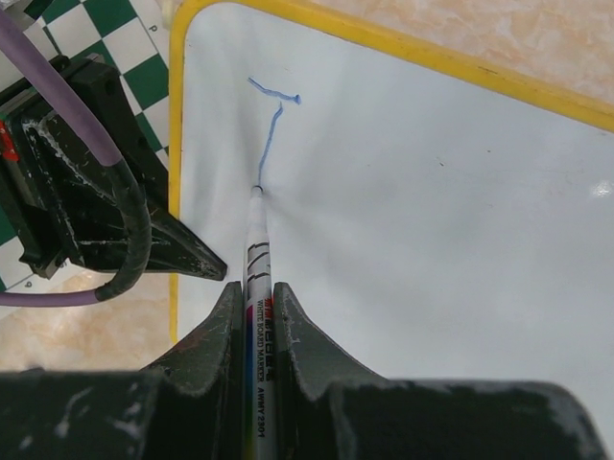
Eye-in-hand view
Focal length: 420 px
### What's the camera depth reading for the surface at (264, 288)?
~12.5 cm

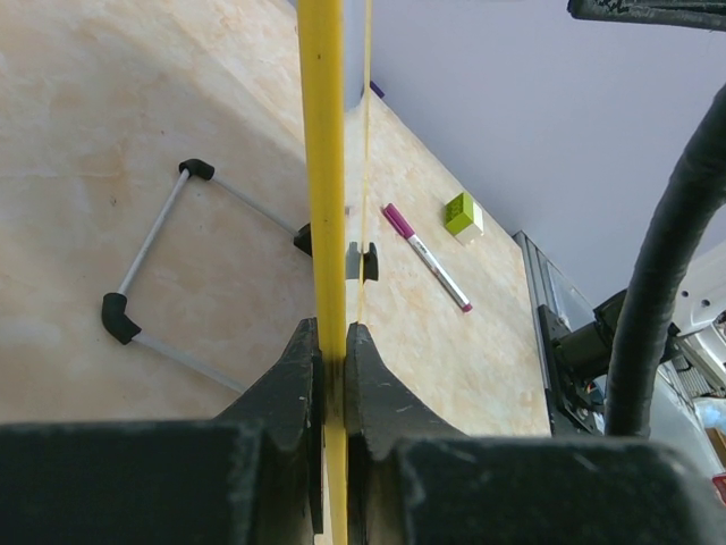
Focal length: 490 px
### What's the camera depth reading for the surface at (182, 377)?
~24.0 cm

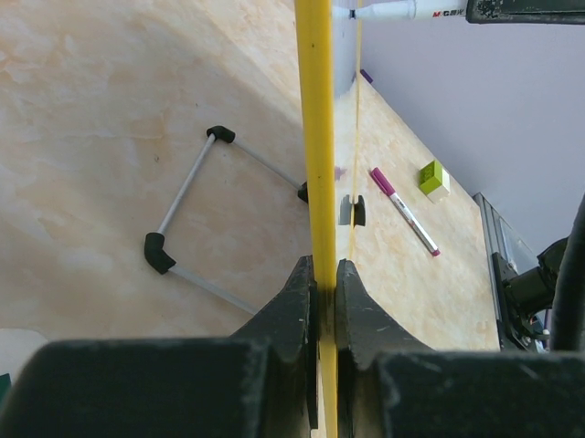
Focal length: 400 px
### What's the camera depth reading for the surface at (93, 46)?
~31.2 cm

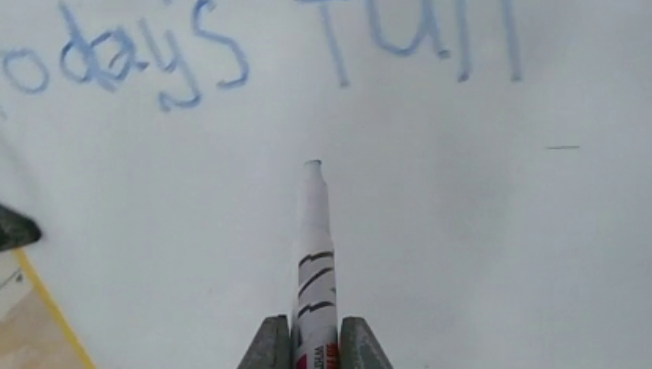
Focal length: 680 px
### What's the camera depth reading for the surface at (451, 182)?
~25.7 cm

